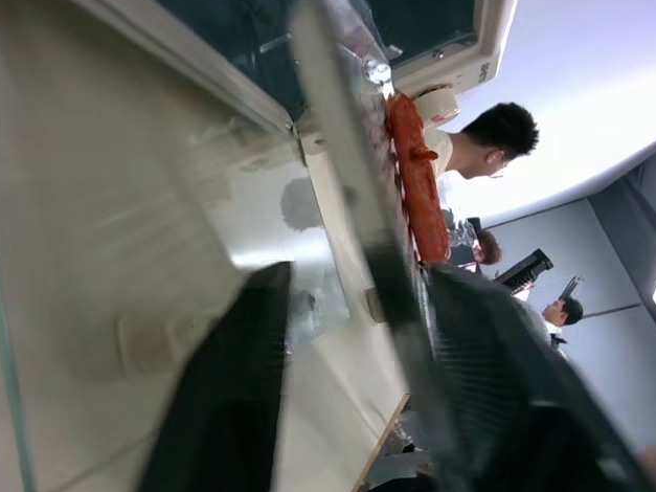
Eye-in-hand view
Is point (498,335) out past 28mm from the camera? Yes
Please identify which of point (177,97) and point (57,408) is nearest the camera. Point (57,408)
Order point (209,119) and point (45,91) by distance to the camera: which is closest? Point (45,91)
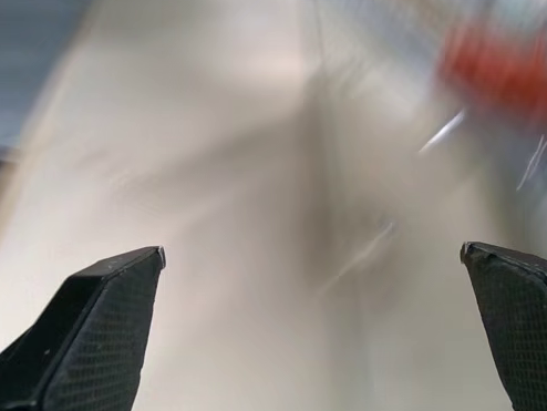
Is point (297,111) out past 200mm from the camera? Yes
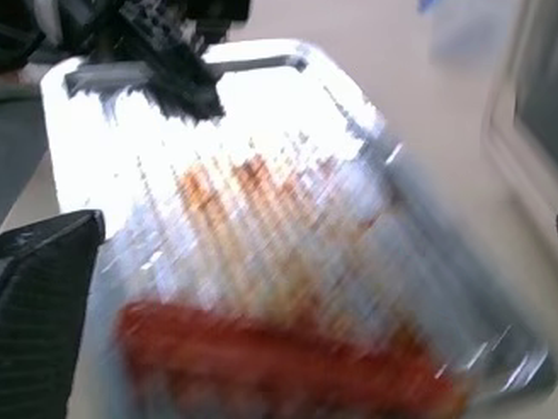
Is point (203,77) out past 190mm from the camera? Yes
